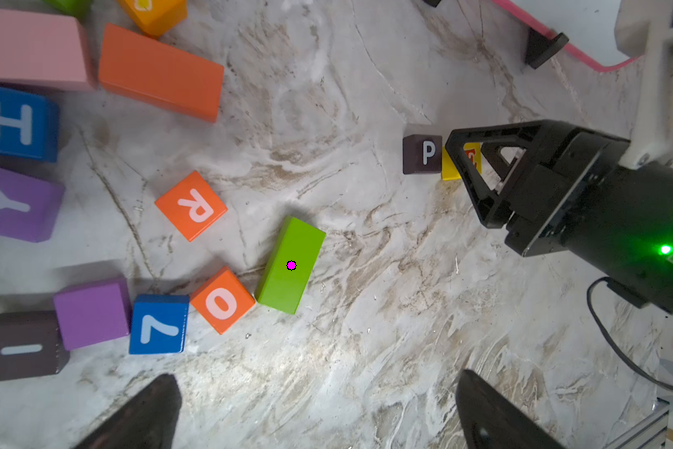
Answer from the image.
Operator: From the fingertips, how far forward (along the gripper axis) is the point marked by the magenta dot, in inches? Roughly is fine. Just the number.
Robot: 4
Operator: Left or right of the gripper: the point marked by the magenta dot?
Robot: left
